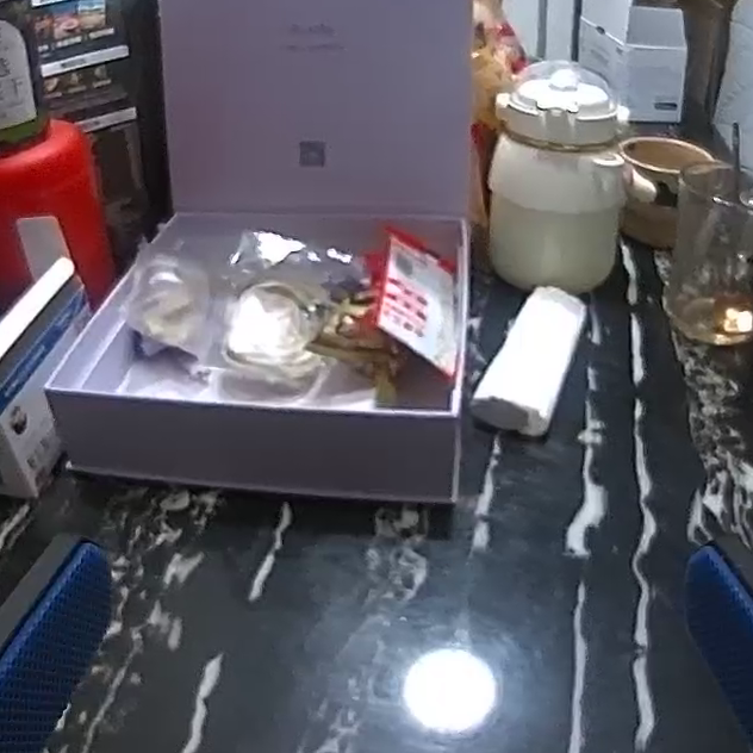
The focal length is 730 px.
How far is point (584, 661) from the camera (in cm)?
28.9
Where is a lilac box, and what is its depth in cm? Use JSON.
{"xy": [253, 427], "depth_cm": 35.5}
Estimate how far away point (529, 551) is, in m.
0.343
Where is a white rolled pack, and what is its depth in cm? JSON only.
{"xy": [531, 360], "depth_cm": 43.8}
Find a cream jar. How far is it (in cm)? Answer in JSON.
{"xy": [557, 205], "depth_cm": 48.1}
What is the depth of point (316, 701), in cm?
27.6
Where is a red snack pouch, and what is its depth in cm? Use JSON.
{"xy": [415, 297], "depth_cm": 42.1}
